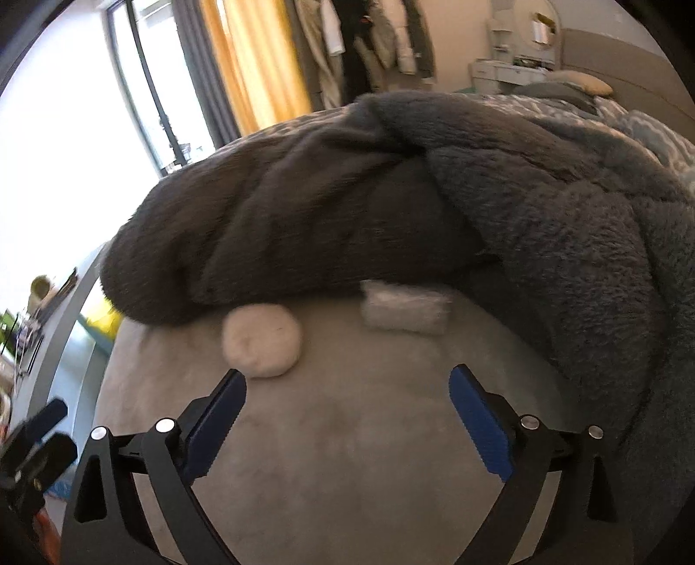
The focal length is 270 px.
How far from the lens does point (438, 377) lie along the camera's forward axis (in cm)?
17.6

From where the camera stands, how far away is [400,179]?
193mm

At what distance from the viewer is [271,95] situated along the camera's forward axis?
49.01 inches

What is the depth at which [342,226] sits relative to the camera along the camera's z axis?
0.630 feet

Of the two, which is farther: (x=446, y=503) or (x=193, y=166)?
(x=193, y=166)

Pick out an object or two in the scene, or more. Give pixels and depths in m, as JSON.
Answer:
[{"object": "blanket", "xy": [543, 226], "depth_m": 0.104}]

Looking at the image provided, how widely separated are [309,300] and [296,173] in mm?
114

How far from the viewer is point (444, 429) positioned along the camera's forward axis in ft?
0.48

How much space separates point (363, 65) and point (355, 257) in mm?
1628

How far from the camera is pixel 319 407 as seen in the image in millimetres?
175

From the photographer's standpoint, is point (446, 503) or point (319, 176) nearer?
point (446, 503)

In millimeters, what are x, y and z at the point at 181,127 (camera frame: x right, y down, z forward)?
(-1329, -1329, 1522)

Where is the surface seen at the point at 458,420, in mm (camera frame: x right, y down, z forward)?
(73, 82, 149)

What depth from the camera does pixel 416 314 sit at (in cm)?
18.8

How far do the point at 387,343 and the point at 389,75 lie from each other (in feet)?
6.46

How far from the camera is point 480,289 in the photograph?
0.20m

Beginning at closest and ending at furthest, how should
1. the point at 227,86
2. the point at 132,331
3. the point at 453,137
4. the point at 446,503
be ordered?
the point at 446,503
the point at 453,137
the point at 132,331
the point at 227,86

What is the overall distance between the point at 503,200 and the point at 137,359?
1.170ft
